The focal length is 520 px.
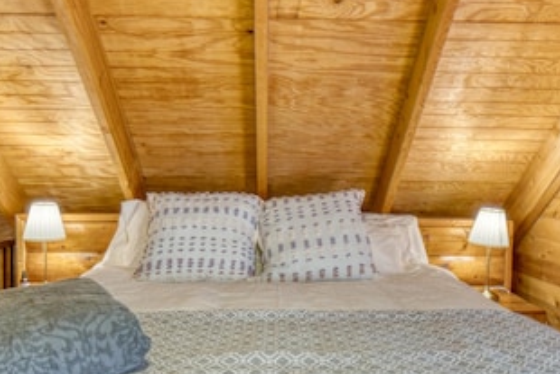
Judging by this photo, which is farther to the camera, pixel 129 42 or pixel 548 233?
pixel 548 233

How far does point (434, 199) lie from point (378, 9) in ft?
4.50

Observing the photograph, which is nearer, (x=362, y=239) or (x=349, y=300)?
(x=349, y=300)

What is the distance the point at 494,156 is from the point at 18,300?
2.42 m

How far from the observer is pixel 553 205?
286 cm

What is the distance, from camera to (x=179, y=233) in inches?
90.5

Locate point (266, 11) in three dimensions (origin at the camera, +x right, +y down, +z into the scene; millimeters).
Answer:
(-52, -657, 1983)

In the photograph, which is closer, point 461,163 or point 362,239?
point 362,239

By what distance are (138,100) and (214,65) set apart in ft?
1.40

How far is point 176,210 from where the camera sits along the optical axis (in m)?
2.40

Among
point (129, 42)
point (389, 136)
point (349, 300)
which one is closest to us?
point (349, 300)

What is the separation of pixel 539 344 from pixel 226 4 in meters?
1.62

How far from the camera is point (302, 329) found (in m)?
1.48

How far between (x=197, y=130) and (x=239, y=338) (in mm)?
1467

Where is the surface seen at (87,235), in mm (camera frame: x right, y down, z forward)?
(-1097, 282, 2956)

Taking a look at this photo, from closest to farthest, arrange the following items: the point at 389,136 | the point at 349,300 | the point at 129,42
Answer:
the point at 349,300 → the point at 129,42 → the point at 389,136

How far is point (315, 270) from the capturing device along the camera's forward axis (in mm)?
2214

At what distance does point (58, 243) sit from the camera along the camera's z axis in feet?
9.65

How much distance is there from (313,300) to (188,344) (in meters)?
0.62

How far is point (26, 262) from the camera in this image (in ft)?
9.44

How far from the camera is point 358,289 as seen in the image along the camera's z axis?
6.66 feet

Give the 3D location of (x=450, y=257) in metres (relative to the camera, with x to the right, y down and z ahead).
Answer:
(1.01, 0.42, 3.07)

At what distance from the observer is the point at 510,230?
2.96 meters
